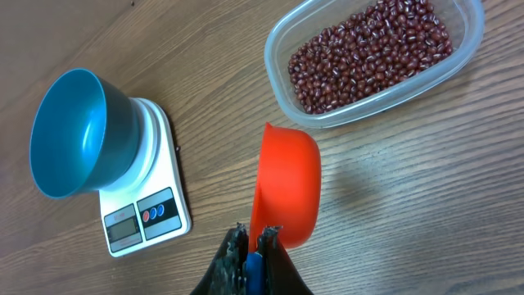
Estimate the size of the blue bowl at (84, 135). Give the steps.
True size ≈ 16.3 cm
Edges: (54, 197), (110, 85)
Apparent size = √((110 − 54)² + (197 − 85)²) = 125 px
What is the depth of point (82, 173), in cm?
39.0
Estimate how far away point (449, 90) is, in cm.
24.1
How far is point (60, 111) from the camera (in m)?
0.379
